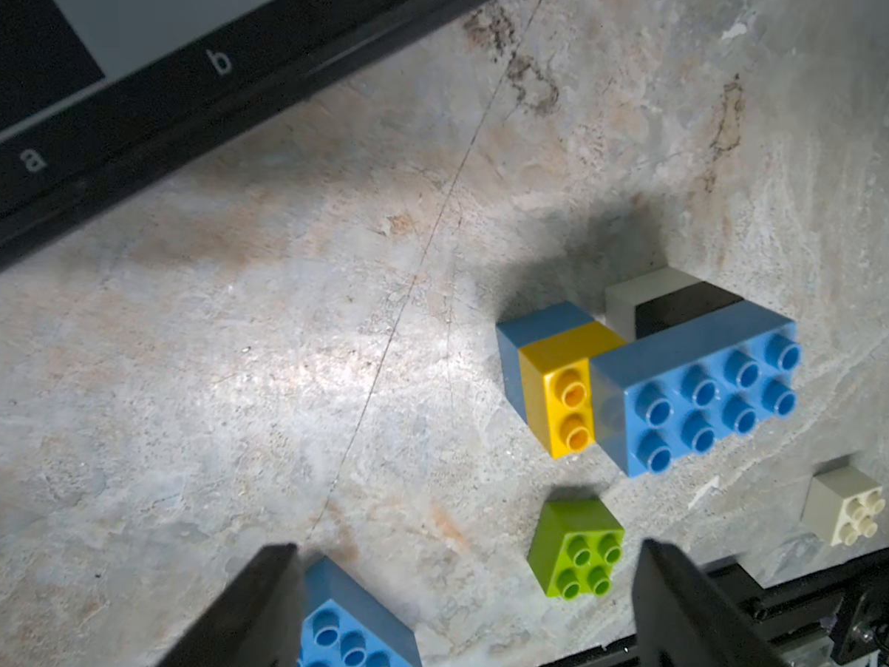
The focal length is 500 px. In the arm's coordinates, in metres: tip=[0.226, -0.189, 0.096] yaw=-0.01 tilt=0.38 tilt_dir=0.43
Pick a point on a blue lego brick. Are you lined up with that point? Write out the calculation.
Blue lego brick: pixel (689, 385)
Going straight down, the gripper lands at: (380, 360)
Error right in the image ~ 0.080 m
Error up in the image ~ 0.007 m (as if seen from straight overhead; perspective puts the point's pixel below the landing spot)
Image right, in the arm's axes = (cos(yaw), sin(yaw)) = (cos(-0.01), sin(-0.01)) = (1.000, -0.010)
Image up, in the arm's axes = (-sin(yaw), cos(yaw)) = (0.010, 1.000)
Move = error right * image right + error up * image up = 0.080 * (1.000, -0.010) + 0.007 * (0.010, 1.000) = (0.080, 0.006) m
New position = tip + move = (0.226, -0.189) + (0.080, 0.006) = (0.306, -0.183) m
Distance to move = sqrt(0.080**2 + 0.006**2) = 0.080 m
Lined up (within 0.02 m)? 0.080 >= 0.02, so no
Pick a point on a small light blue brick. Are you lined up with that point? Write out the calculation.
Small light blue brick: pixel (560, 318)
Going straight down, the gripper lands at: (380, 360)
Error right in the image ~ 0.065 m
Error up in the image ~ 0.011 m
Image right, in the arm's axes = (cos(yaw), sin(yaw)) = (cos(-0.01), sin(-0.01)) = (1.000, -0.010)
Image up, in the arm's axes = (-sin(yaw), cos(yaw)) = (0.010, 1.000)
Move = error right * image right + error up * image up = 0.065 * (1.000, -0.010) + 0.011 * (0.010, 1.000) = (0.065, 0.010) m
New position = tip + move = (0.226, -0.189) + (0.065, 0.010) = (0.291, -0.179) m
Distance to move = sqrt(0.065**2 + 0.010**2) = 0.066 m
Lined up (within 0.02 m)? 0.066 >= 0.02, so no
